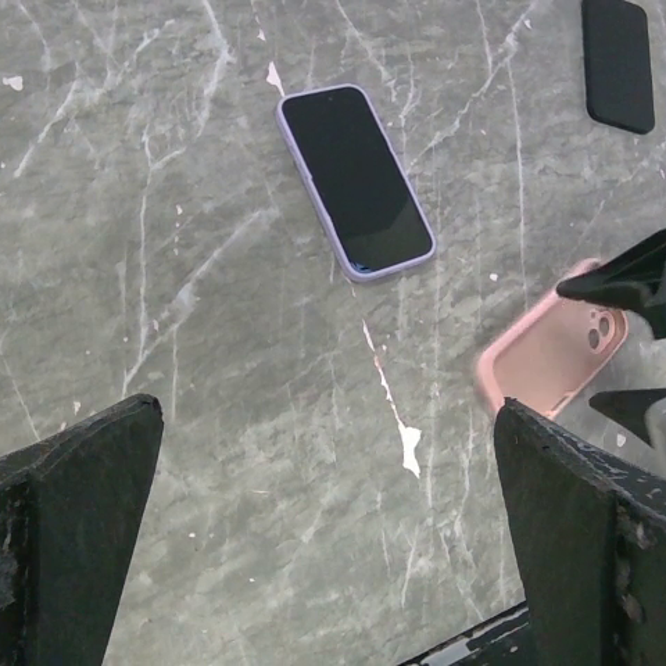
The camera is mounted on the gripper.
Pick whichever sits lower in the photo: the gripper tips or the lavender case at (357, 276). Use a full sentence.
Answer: In the photo, the gripper tips appear lower than the lavender case at (357, 276).
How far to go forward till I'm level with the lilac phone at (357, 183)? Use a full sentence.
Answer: Moving straight along its axis, the tool tip reaches the level of the lilac phone at (357, 183) after 11.1 inches.
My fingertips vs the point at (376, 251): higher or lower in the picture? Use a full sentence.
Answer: The fingertips are lower in the picture.
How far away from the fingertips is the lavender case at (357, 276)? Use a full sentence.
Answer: The gap between the jaw tips and the lavender case at (357, 276) is about 11.0 inches.
